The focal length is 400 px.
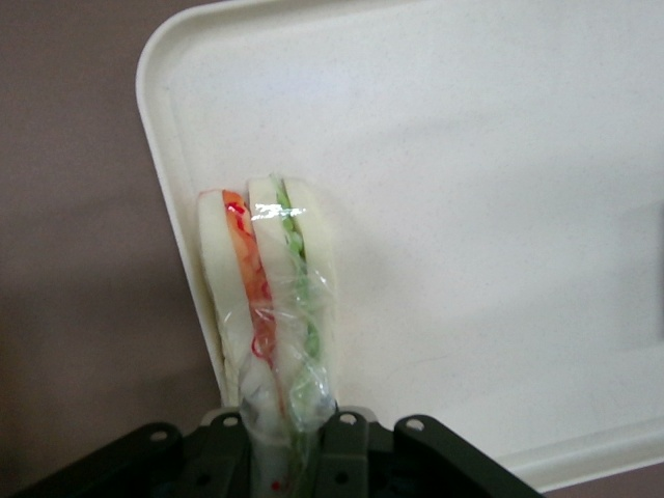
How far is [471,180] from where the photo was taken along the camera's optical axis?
19.6 centimetres

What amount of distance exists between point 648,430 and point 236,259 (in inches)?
9.91

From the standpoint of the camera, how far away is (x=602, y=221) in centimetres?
20.6

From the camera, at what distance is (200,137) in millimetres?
182

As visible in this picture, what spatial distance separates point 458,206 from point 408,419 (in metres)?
0.117

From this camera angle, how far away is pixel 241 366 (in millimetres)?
130

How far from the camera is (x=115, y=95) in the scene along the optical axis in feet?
0.586

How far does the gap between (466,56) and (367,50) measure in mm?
46

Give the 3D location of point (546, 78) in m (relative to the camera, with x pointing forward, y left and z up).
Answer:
(0.191, -0.101, 0.084)

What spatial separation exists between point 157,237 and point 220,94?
7.2 centimetres

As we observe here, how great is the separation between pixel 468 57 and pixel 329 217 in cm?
9.9

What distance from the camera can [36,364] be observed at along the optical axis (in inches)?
7.76

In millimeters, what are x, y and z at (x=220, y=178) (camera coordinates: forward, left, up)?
(186, 53, 35)

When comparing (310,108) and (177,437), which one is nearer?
(177,437)

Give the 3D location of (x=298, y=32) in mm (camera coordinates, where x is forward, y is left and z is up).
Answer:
(178, 16, 99)

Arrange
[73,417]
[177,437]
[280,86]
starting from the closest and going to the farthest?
1. [177,437]
2. [280,86]
3. [73,417]

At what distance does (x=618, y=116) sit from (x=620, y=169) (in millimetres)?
26

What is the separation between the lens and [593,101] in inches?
7.66

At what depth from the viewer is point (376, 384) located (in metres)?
0.211

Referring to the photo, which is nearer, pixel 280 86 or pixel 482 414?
pixel 280 86

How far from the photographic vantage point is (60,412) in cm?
20.2

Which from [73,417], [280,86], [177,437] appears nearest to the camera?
[177,437]

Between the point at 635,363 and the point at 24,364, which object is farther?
the point at 635,363
